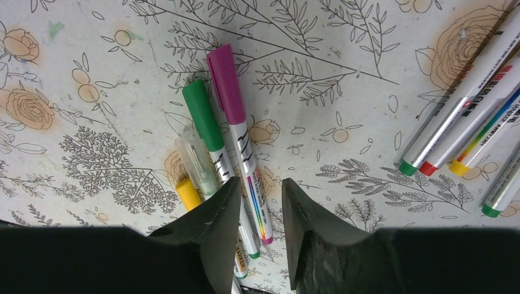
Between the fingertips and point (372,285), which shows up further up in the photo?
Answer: the fingertips
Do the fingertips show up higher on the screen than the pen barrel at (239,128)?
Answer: no
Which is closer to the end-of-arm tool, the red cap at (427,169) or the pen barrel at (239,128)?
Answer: the pen barrel
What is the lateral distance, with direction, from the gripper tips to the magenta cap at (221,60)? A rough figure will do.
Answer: left: 20mm
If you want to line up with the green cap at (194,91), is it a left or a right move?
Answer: left
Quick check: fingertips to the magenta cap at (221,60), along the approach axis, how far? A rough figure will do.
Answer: 35mm
